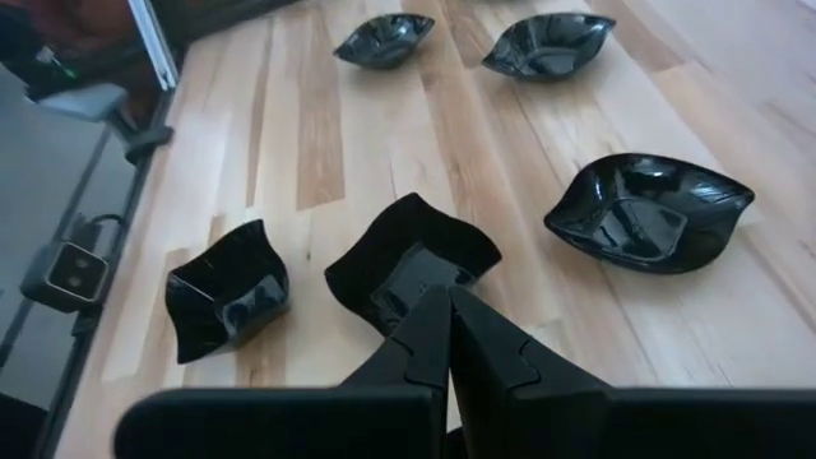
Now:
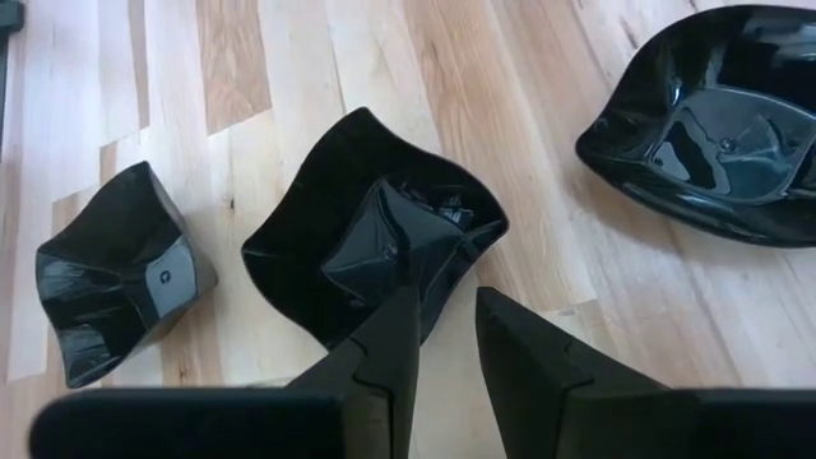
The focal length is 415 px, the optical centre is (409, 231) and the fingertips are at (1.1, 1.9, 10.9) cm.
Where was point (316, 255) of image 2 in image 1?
[370, 285]
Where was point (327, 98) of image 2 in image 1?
[384, 193]
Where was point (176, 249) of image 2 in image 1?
[270, 279]
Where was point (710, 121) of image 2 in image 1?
[623, 215]
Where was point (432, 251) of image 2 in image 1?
[451, 282]
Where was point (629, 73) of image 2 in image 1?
[572, 185]
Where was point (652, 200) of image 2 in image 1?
[591, 250]
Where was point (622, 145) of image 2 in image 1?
[572, 223]
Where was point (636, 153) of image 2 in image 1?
[581, 228]
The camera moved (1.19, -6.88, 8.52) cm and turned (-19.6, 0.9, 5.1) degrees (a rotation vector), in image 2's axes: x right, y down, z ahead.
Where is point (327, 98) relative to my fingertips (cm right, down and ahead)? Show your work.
Same point in image 1: (384, 193)
Lens distortion: small
Without the rotation = (384, 193) rotated by (19.6, -0.9, -5.1) degrees = (364, 42)
Parallax in y = 42 - 98 = -56 px
Pixels from centre = 42 - 231 = -189 px
Depth = (focal length × move down - pixels from centre × move ahead) / parallax = (415 × (-6.88) - (-189) × 8.52) / (-56) = (-2855.2 - (-1610.28)) / (-56) = -1244.92 / (-56) = 22.2 cm
Right of the camera = (x - centre x) × depth / focal length = (327 - 409) × 22.2 / 415 = -4.4 cm
Down from the camera = (y - centre y) × depth / focal length = (98 - 231) × 22.2 / 415 = -7.1 cm
Offset = (right, down, depth) - fingertips = (-4.4, -7.1, 22.2) - (1.1, 1.9, 10.9) = (-5.5, -9.0, 11.3) cm
Between the fingers? no
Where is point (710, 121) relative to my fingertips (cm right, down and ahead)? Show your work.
Same point in image 1: (623, 215)
Lens distortion: small
Without the rotation = (623, 215) rotated by (19.6, -0.9, -5.1) degrees = (623, 45)
Parallax in x = 623 - 710 = -87 px
Pixels from centre = 623 - 409 = 214 px
Depth = (focal length × move right - pixels from centre × move ahead) / parallax = (415 × 1.19 - 214 × 8.52) / (-87) = (493.85 - 1823.28) / (-87) = -1329.43 / (-87) = 15.3 cm
Right of the camera ≈ 11.3 cm
Down from the camera ≈ -4.1 cm
Offset = (right, down, depth) - fingertips = (11.3, -4.1, 15.3) - (1.1, 1.9, 10.9) = (10.2, -6.0, 4.4) cm
Between the fingers? no
